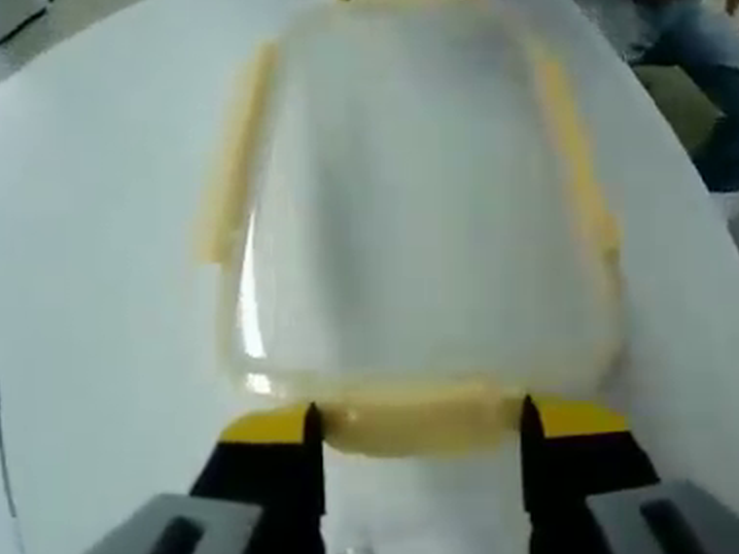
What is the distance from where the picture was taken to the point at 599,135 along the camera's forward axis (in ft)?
0.763

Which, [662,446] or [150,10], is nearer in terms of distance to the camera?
[662,446]

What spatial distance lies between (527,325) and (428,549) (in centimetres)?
12.7

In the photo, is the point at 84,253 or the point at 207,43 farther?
the point at 207,43

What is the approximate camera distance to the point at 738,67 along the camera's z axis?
0.513 meters

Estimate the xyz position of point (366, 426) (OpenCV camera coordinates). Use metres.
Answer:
(-0.002, 0.046, 0.119)

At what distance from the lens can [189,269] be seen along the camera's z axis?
9.48 inches

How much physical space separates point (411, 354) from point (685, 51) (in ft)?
2.993

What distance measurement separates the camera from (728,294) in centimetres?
18.4

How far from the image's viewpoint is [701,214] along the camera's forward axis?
0.203 meters

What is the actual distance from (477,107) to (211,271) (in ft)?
0.637

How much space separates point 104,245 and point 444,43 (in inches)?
11.13

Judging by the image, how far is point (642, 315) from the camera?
19.2 cm

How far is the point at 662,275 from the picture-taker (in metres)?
0.197

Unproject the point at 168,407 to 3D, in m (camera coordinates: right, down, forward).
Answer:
(-0.119, 0.080, 0.214)

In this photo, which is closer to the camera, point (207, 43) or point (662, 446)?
point (662, 446)

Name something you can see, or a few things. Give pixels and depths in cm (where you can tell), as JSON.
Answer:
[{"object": "yellow end latch", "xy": [417, 422], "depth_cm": 11.9}, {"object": "round white desk", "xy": [37, 331]}, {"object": "storage box", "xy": [417, 214], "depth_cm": 22.0}]

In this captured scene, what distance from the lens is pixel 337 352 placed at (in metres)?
0.200
